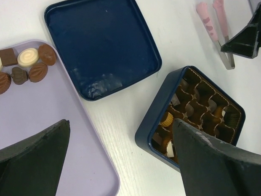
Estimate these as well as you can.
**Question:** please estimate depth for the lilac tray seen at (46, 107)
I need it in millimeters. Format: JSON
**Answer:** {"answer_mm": 298}

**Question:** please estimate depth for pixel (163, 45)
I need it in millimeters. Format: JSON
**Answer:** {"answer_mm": 407}

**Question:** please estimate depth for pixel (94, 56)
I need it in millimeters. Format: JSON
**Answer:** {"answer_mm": 340}

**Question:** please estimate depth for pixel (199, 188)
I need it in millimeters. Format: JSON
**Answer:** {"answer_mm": 98}

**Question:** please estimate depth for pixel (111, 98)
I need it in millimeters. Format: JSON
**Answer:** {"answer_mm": 347}

